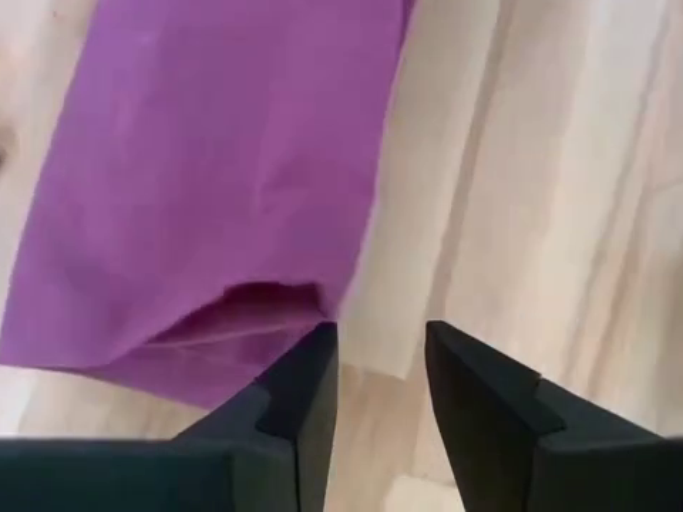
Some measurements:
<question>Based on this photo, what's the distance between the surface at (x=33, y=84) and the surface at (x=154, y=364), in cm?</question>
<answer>11.6 cm</answer>
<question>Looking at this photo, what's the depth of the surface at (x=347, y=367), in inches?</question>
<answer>7.0 in</answer>
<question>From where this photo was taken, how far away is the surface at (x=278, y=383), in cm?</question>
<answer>7.1 cm</answer>
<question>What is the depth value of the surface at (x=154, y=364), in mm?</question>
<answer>164 mm</answer>
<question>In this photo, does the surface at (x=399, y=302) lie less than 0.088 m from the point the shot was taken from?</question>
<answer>nope</answer>
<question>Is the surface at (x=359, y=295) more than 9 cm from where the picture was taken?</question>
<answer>yep</answer>
